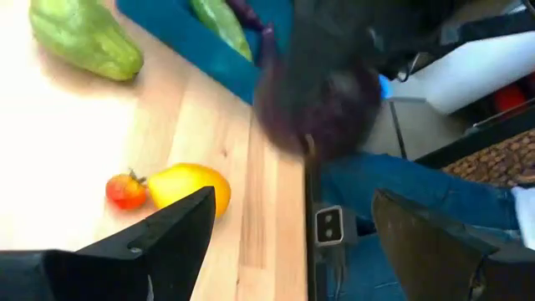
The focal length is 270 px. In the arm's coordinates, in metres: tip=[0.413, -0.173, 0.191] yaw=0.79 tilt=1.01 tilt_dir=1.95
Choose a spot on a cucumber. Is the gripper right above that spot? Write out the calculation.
Cucumber: at (222, 24)
Where the gripper would land: (170, 265)
Error right in the image ≈ 0.003 m
Error up in the image ≈ 0.307 m
Image right, in the arm's axes = (cos(yaw), sin(yaw)) = (cos(0.79), sin(0.79)) = (0.704, 0.710)
Image up, in the arm's axes = (-sin(yaw), cos(yaw)) = (-0.710, 0.704)
Move = error right × image right + error up × image up = 0.003 × (0.704, 0.710) + 0.307 × (-0.710, 0.704) = (-0.216, 0.218) m
New position = tip + move = (0.413, -0.173) + (-0.216, 0.218) = (0.197, 0.045) m
Length of the move = √((-0.216)² + 0.218²) = 0.307 m
Lined up (within 0.02 m)? 0.307 ≥ 0.02, so no
